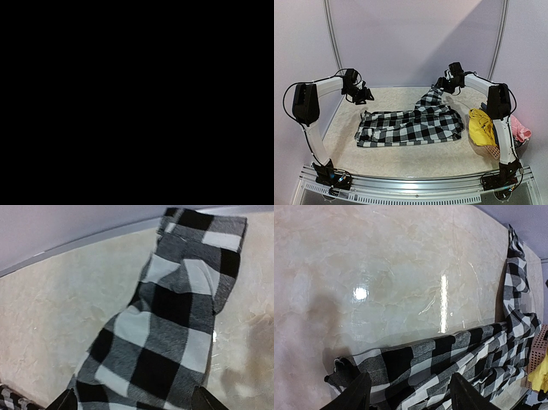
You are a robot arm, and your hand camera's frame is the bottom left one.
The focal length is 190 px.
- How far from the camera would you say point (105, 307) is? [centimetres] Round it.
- 24 centimetres
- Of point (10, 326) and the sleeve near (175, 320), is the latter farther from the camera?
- no
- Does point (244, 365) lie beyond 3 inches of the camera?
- yes
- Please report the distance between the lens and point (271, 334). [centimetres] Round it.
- 14 centimetres
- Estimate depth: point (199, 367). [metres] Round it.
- 0.15 metres
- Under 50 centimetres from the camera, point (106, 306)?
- yes
